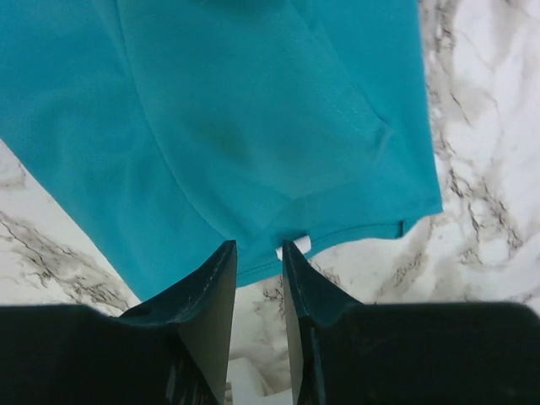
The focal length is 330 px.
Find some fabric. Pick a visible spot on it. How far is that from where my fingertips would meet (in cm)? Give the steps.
Where the fingertips would meet: at (258, 248), depth ≈ 14.9 cm
Fabric: at (186, 126), depth ≈ 17.8 cm
Forward = object depth − fingertip depth = 17.8 − 14.9 = 2.9 cm
Right of the fingertips ≈ -4.0 cm
Down from the fingertips ≈ -6.2 cm
Distance = √(forward² + right² + down²) = √(2.9² + (-4.0)² + (-6.2)²) = 7.9 cm
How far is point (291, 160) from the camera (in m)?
0.199
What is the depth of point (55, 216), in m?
0.202
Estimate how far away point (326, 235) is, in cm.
24.1
